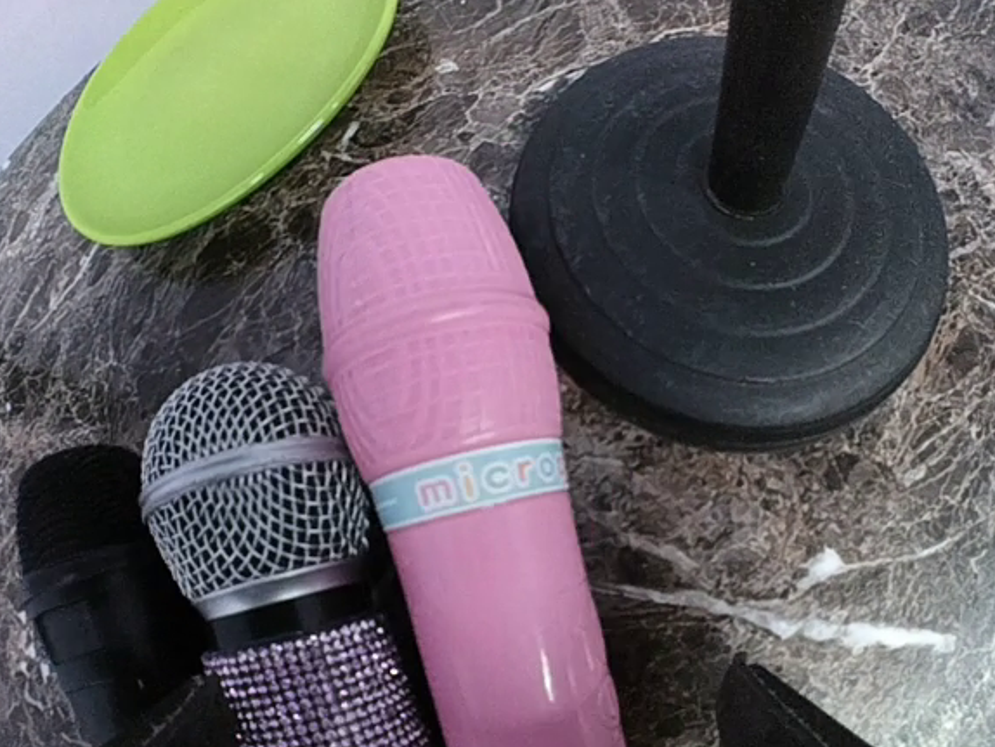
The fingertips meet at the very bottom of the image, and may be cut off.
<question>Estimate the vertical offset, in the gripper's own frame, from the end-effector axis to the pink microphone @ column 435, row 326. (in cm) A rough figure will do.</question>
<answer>Up 6 cm</answer>
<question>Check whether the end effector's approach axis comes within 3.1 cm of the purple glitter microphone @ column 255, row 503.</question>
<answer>Nope</answer>
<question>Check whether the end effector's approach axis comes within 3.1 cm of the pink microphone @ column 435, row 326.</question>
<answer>Nope</answer>
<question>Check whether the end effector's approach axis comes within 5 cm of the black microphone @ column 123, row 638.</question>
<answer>Nope</answer>
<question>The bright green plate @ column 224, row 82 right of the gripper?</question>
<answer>Nope</answer>
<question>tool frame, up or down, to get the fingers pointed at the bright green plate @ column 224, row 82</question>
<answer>Up</answer>
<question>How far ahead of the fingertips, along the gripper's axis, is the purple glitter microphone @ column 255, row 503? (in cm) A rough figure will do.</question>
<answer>About 2 cm</answer>
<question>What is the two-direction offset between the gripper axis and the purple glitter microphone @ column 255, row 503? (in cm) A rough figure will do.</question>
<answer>Left 4 cm / up 3 cm</answer>
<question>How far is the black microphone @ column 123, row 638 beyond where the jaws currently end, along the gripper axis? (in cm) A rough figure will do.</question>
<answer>About 1 cm</answer>
